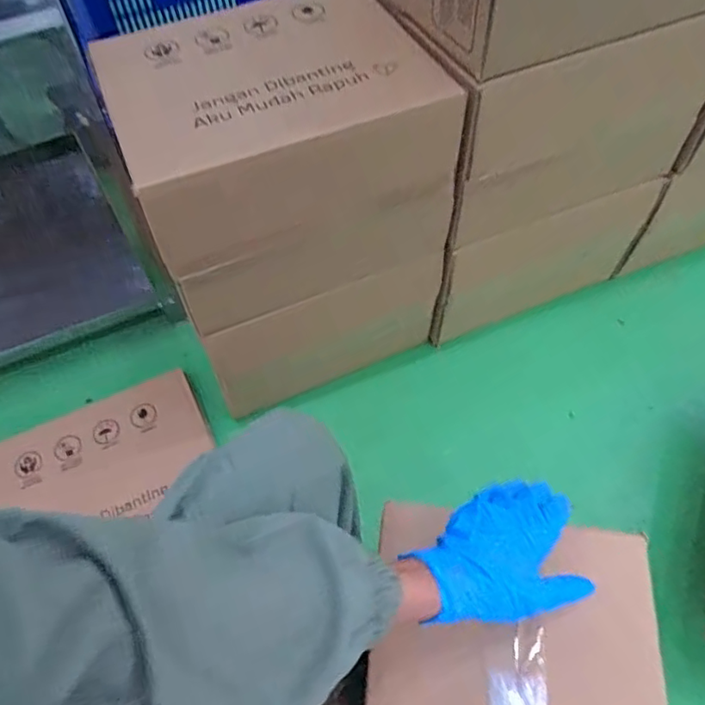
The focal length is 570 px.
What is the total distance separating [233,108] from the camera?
1.973 ft

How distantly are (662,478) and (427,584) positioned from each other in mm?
691

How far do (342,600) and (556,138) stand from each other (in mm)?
618

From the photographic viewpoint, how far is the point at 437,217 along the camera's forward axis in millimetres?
765

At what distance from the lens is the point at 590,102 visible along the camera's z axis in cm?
70.0

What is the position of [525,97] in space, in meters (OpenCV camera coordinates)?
(0.197, -0.292, 0.660)

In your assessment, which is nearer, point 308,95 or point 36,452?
point 308,95

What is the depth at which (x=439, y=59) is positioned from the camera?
2.075 feet

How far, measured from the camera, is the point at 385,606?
1.271 feet

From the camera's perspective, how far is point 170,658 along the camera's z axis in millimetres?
324

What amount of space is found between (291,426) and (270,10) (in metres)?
0.55

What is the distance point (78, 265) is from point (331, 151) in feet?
3.70

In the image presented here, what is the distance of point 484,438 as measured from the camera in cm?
102.0

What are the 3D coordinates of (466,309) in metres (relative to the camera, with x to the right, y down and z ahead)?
(0.194, -0.075, 0.993)

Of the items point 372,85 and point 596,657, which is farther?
point 372,85

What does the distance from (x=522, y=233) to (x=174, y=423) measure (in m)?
0.65

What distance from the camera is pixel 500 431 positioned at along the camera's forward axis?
1.02 meters

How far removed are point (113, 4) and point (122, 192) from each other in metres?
0.61

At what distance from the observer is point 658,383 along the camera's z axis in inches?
39.53

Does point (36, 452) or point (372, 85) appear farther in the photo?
point (36, 452)

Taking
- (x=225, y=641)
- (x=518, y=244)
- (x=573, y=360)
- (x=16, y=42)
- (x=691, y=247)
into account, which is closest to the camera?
(x=225, y=641)

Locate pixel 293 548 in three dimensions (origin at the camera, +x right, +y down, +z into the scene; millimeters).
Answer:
(-39, 129, 378)

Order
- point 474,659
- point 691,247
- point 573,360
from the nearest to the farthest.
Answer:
point 474,659 < point 573,360 < point 691,247
